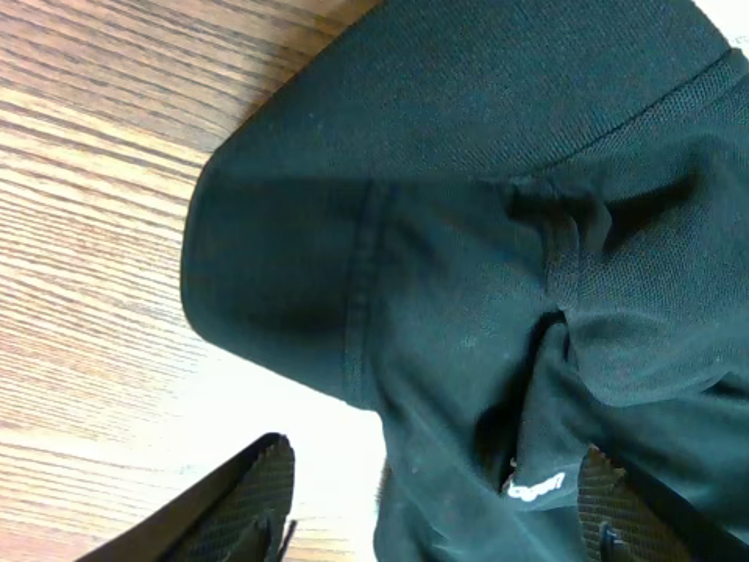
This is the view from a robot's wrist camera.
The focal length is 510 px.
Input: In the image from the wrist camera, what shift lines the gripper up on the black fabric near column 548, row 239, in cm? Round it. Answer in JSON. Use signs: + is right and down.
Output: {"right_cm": 4, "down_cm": -1}
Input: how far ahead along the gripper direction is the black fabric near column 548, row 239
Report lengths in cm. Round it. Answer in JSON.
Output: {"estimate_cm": 9}
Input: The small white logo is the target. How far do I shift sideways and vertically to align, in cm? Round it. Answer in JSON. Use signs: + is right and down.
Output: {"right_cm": 4, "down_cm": 10}
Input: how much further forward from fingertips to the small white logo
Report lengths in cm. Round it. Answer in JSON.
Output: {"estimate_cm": 9}
